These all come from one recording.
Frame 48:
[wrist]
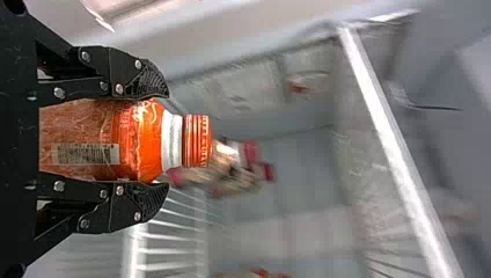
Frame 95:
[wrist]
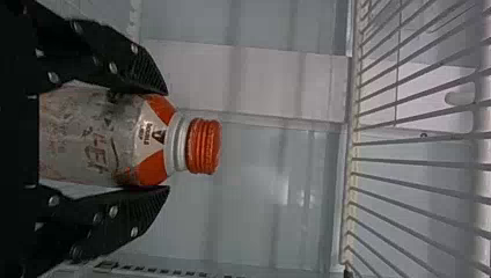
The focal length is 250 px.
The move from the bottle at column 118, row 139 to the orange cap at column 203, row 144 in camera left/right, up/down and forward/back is 4.5 centimetres to the right, 0.3 centimetres down and 1.6 centimetres forward.
